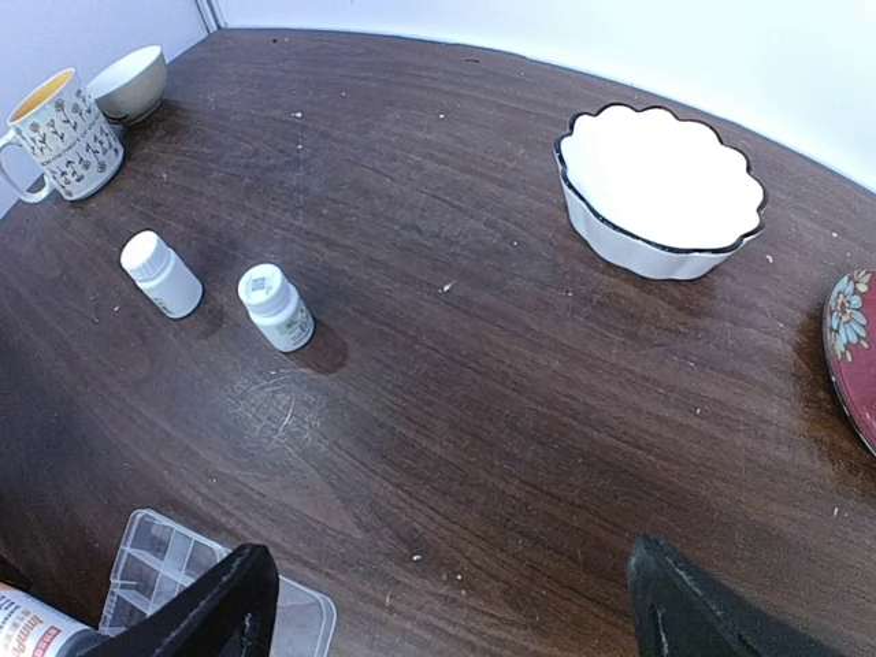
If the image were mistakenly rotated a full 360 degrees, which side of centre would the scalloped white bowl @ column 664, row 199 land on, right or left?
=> Right
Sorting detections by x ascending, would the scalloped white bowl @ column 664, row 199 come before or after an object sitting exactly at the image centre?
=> After
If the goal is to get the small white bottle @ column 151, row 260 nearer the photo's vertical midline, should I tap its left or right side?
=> Left
